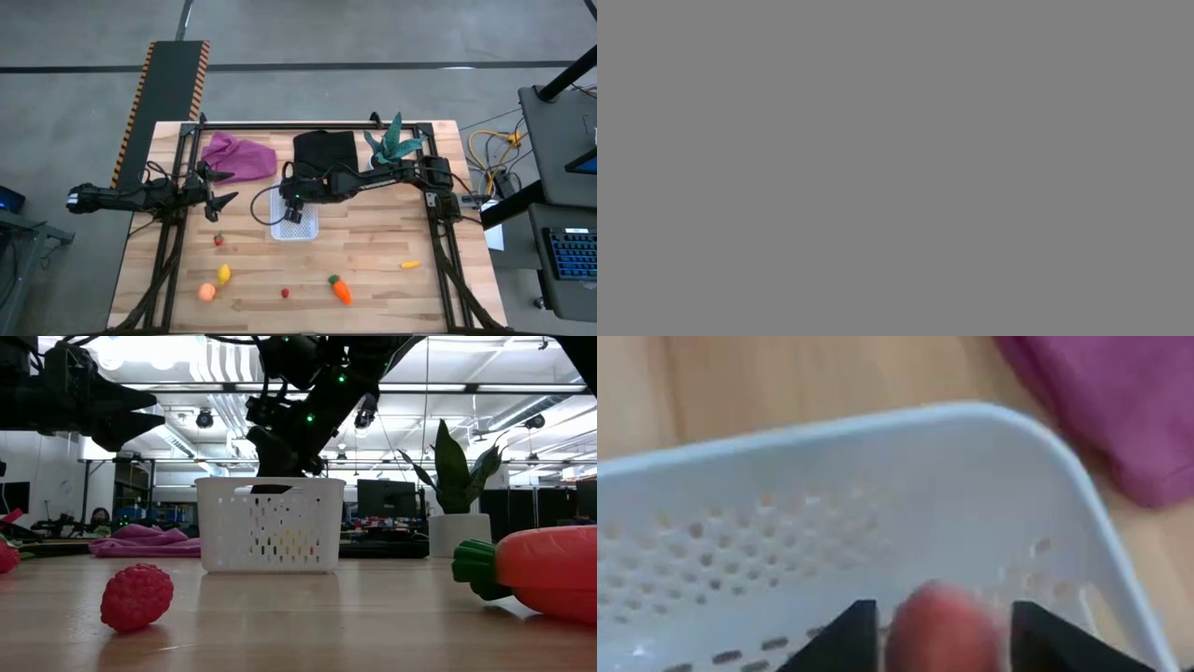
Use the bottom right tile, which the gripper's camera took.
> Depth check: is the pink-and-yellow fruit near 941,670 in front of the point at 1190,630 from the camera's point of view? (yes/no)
Yes
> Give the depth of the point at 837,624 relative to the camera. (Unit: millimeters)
I'd say 93mm.
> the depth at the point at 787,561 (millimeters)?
About 164mm from the camera.
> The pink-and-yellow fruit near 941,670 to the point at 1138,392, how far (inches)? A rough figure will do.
Around 6in.
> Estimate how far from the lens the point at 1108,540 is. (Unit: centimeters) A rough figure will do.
That's 12cm.
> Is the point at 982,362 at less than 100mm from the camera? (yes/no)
No
